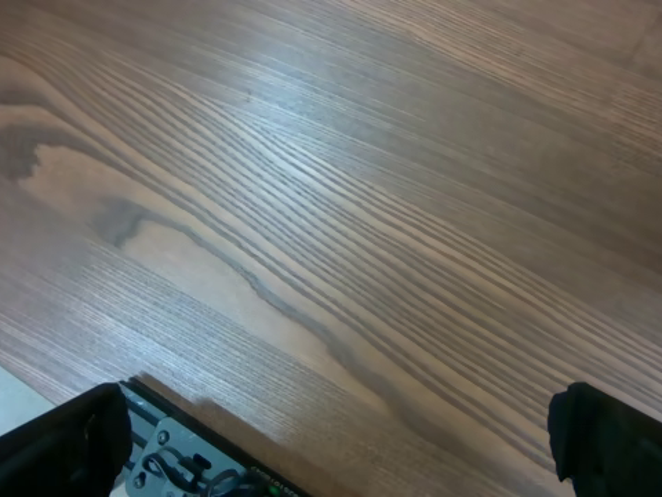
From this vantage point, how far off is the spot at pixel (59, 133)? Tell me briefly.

Around 41.6 centimeters.

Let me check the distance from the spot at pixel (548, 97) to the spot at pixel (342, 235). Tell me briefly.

approx 19.3 centimeters

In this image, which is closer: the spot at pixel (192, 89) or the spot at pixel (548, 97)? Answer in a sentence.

The closer one is the spot at pixel (548, 97).

